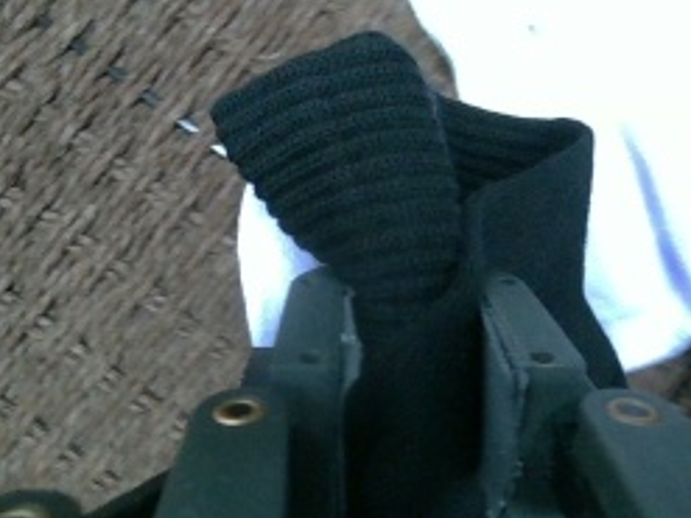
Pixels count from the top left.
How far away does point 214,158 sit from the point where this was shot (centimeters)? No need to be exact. 18
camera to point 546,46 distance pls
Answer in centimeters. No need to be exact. 18
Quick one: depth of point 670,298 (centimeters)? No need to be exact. 18
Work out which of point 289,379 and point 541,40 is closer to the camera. point 289,379
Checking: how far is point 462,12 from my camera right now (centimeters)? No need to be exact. 18
